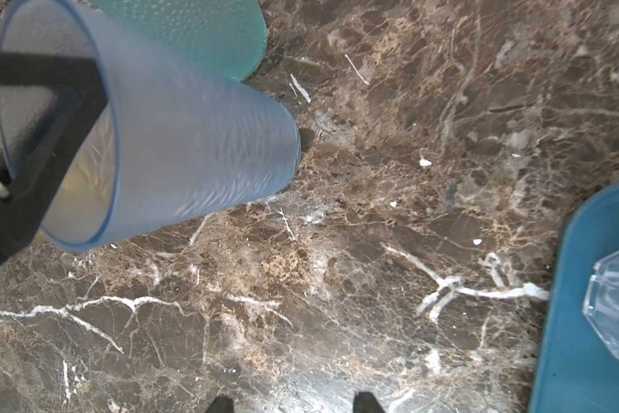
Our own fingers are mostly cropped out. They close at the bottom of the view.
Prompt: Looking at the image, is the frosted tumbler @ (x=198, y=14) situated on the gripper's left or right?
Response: Left, judging by the image.

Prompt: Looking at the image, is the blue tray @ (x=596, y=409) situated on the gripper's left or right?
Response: Right, judging by the image.

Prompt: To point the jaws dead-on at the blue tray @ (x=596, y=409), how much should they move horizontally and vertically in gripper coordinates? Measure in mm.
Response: It's 167 mm right and 63 mm down.

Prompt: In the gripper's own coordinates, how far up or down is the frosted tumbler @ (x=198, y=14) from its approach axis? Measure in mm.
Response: It's 119 mm up.

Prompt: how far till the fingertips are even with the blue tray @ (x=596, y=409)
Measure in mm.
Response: About 47 mm along the axis.

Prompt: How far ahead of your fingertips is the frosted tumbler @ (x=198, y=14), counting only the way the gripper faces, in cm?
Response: Close to 14.0 cm.

